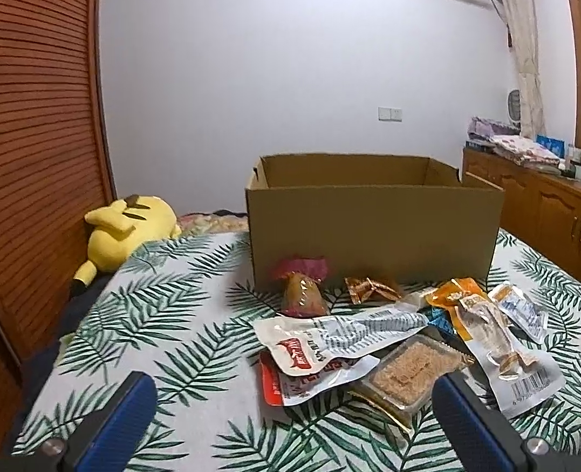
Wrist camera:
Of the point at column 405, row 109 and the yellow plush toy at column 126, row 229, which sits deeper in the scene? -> the point at column 405, row 109
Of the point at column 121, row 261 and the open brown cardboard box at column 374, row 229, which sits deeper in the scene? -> the point at column 121, row 261
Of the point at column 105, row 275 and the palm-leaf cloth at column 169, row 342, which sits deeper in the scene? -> the point at column 105, row 275
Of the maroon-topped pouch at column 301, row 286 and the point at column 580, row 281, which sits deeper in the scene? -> the point at column 580, row 281
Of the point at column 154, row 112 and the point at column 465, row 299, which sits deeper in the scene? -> the point at column 154, row 112
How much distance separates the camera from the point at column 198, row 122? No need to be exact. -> around 201 centimeters
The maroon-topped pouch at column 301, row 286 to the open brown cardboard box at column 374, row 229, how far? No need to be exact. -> around 10 centimeters
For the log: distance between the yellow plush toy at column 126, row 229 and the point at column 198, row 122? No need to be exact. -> around 131 centimeters
